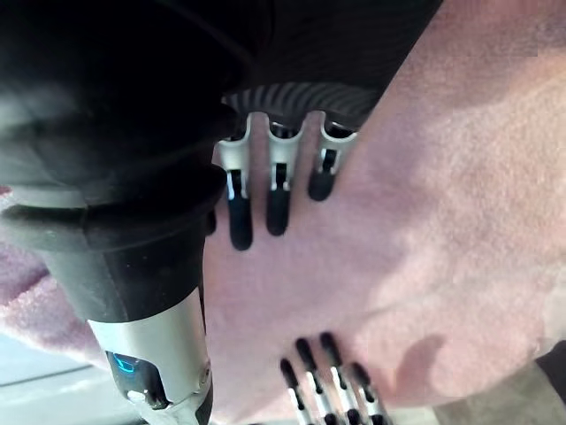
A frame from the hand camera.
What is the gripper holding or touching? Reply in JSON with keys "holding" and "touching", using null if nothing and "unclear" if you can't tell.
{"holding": null, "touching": "unclear"}

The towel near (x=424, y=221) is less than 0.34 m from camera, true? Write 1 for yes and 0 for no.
1

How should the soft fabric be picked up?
Pinch a fold or an edge gently.

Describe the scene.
A soft, fuzzy pink cloth is spread out and fills most of the view. Black and silver robotic parts, including fingers with dark tips, reach over it from the top and the bottom. Paler surfaces show around the edges of the cloth.

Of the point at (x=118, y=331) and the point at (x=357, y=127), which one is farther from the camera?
the point at (x=357, y=127)

